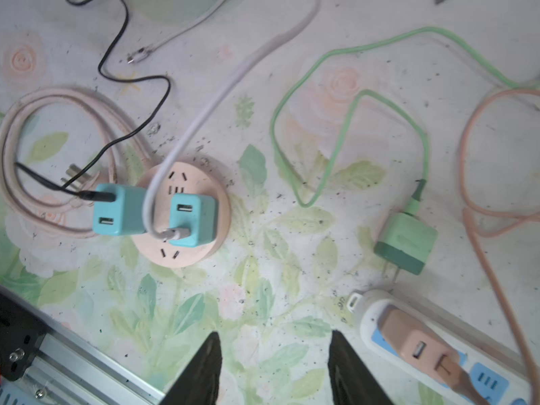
Input: Swinging the camera to the right, is the round pink socket at pixel <181, 256> lost from view earlier or later than the middle of the current shot?
Output: earlier
Input: Suppose a caption reads 'the round pink socket at pixel <181, 256> appears on the right side of the green plug at pixel <405, 241>'. Is the caption correct?
Output: no
